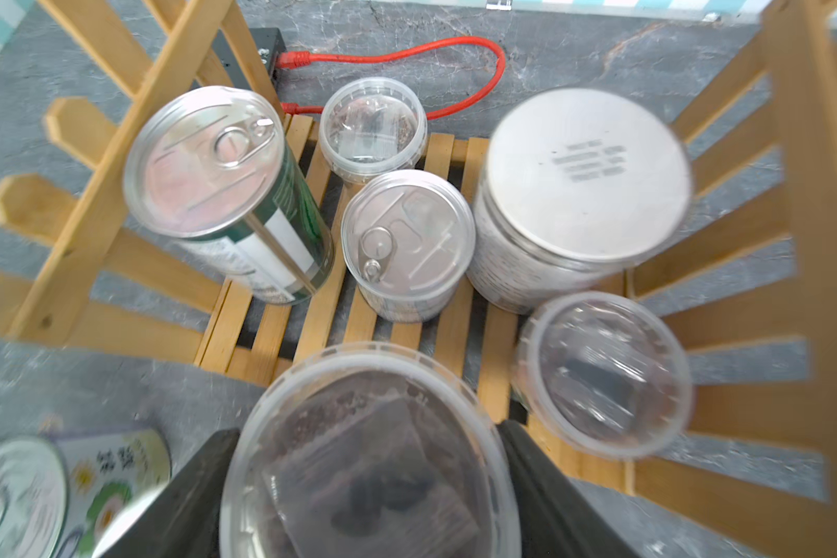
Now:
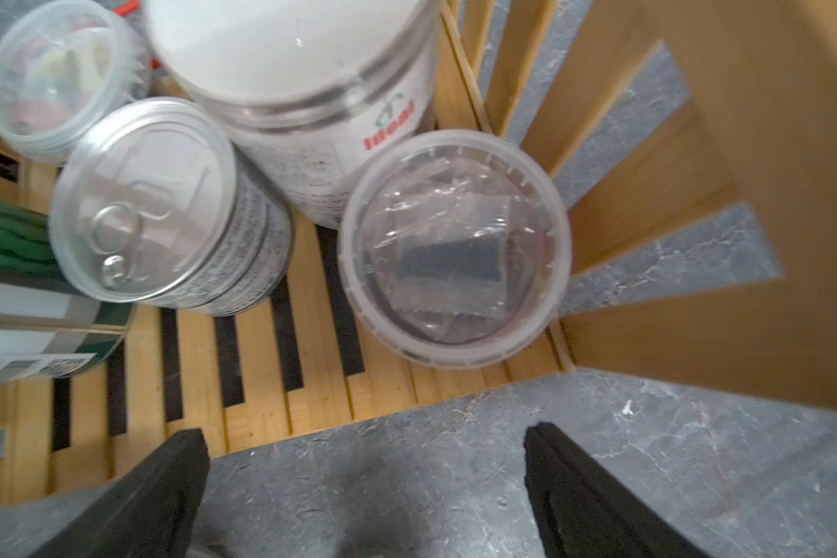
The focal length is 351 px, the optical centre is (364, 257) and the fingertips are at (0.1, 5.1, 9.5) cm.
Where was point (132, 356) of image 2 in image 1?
[312, 312]
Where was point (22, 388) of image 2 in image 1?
[230, 292]
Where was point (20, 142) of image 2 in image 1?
[337, 158]
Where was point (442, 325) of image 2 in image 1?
[578, 416]
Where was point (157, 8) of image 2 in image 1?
[496, 156]
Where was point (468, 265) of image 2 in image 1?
[609, 389]
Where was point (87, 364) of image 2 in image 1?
[286, 302]
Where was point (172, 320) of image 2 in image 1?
[347, 302]
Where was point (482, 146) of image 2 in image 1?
[647, 320]
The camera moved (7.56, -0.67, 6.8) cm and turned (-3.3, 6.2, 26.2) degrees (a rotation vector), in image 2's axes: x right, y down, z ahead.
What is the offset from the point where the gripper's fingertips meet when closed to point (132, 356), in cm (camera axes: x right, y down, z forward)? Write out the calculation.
Same point in image 1: (312, 312)
Lens distortion: small
Without the rotation = (312, 312) rotated by (3.3, -6.2, -26.2) degrees = (300, 319)
Disparity in x = 300 − 132 = 168 px
Pixels from centre = 300 − 364 = -64 px
Depth = (focal length × move right − pixels from centre × move ahead) ÷ disparity = (351 × 7.56 − (-64) × 6.8) ÷ 168 = (2653.56 − (-435.2)) ÷ 168 = 3088.76 ÷ 168 = 18.4 cm
Right of the camera ≈ -12.2 cm
Down from the camera ≈ 4.9 cm
Offset = (right, down, depth) − fingertips = (-12.2, 4.9, 18.4) − (0.1, 5.1, 9.5) = (-12.3, -0.2, 8.9) cm
Between the fingers? no
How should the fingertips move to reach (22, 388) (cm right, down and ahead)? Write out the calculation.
Same point in image 1: (230, 292)
Lens distortion: small
Without the rotation = (230, 292) rotated by (3.3, -6.2, -26.2) degrees = (214, 340)
Disparity in x = 214 − 22 = 192 px
Pixels from centre = 214 − 364 = -150 px
Depth = (focal length × move right − pixels from centre × move ahead) ÷ disparity = (351 × 7.56 − (-150) × 6.8) ÷ 192 = (2653.56 − (-1020)) ÷ 192 = 3673.56 ÷ 192 = 19.1 cm
Right of the camera ≈ -18.7 cm
Down from the camera ≈ 6.7 cm
Offset = (right, down, depth) − fingertips = (-18.7, 6.7, 19.1) − (0.1, 5.1, 9.5) = (-18.8, 1.6, 9.6) cm
Between the fingers? no
